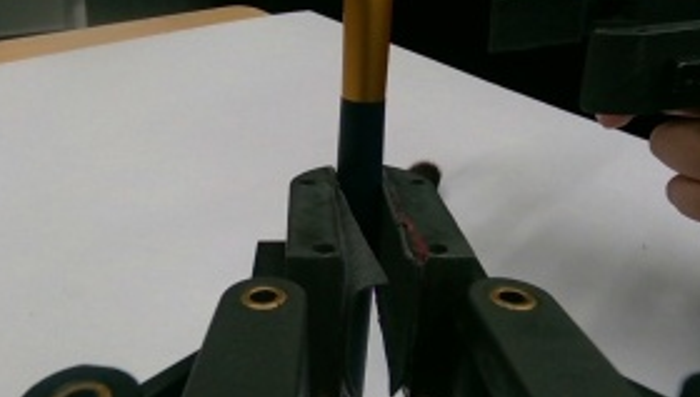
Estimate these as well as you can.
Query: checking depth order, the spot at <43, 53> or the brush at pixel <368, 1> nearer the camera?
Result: That's the brush at pixel <368, 1>.
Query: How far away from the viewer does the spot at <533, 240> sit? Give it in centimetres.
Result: Somewhere near 31.7cm.
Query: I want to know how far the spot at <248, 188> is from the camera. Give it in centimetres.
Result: Close to 30.4cm.
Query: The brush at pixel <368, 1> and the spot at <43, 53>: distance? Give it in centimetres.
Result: 46.1cm
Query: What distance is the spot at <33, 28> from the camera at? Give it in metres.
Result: Looks like 1.562m.
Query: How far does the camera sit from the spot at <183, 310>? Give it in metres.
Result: 0.223m.
